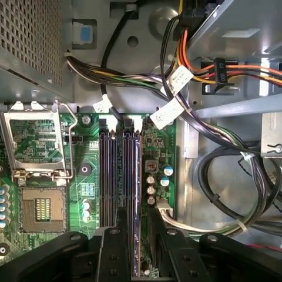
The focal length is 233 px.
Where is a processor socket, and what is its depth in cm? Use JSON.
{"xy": [42, 205], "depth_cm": 20.7}
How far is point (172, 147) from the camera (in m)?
0.205
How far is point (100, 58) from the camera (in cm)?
20.8
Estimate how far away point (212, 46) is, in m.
0.169
